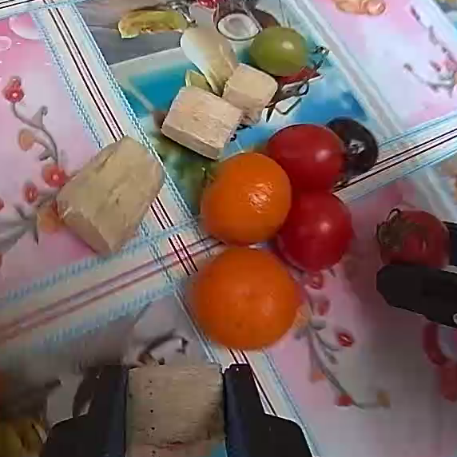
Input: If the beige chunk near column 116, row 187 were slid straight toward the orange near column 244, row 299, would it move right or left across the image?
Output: right
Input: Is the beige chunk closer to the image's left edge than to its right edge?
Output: yes
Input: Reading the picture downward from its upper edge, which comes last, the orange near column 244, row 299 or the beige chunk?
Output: the orange
